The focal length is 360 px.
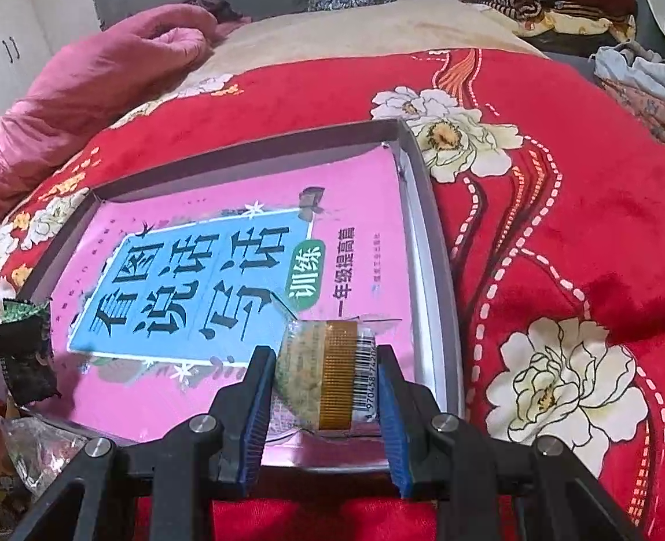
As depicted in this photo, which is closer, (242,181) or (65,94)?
(242,181)

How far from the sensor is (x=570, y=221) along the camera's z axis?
6.24 inches

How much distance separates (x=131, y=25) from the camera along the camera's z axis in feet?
2.574

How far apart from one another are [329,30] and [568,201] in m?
0.894

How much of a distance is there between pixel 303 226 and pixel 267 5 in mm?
1926

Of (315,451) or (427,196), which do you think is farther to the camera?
(427,196)

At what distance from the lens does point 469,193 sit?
20.7cm

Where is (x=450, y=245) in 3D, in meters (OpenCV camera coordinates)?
(0.062, -0.013, 0.179)

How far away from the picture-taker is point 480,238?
0.171m

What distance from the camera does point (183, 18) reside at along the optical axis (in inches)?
37.85

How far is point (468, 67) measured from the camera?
0.395 meters

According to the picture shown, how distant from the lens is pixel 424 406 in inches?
3.44

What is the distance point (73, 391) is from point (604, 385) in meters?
0.289

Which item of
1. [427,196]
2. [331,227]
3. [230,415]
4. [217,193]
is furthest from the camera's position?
[217,193]

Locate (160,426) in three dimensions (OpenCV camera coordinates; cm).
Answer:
(-8.3, 7.6, 14.6)

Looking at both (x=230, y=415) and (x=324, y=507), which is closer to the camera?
(x=230, y=415)

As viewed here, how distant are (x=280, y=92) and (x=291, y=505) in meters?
0.455

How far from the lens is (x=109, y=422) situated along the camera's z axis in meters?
0.151

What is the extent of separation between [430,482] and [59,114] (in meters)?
0.854

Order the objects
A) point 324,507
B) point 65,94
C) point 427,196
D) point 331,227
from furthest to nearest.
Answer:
point 65,94
point 331,227
point 427,196
point 324,507

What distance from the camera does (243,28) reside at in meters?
1.425

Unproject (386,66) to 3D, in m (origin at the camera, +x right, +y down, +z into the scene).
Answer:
(0.077, -0.284, 0.434)

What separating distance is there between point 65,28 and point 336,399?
3.073 metres
